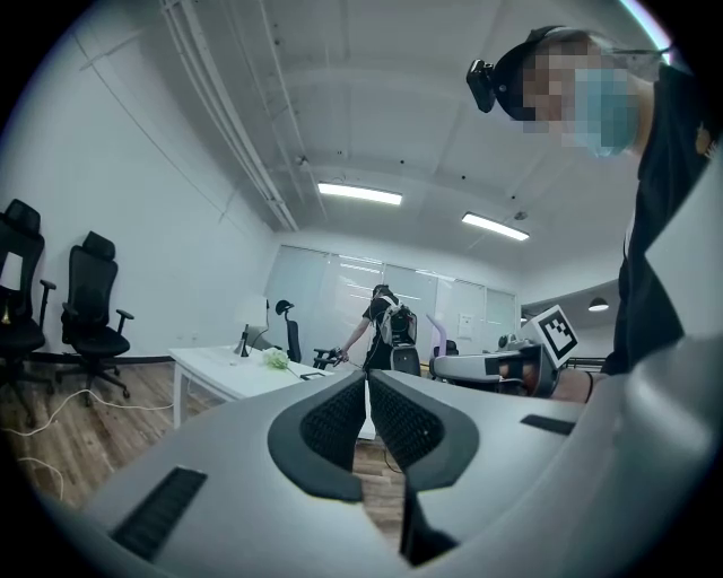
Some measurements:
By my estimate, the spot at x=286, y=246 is 3.37 meters from the camera.
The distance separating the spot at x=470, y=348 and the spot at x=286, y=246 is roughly 4.25 meters.
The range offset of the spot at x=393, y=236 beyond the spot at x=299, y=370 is 2.51 meters.
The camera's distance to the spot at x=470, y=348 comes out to 2.90 meters.
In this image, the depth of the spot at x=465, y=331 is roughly 2.97 meters.
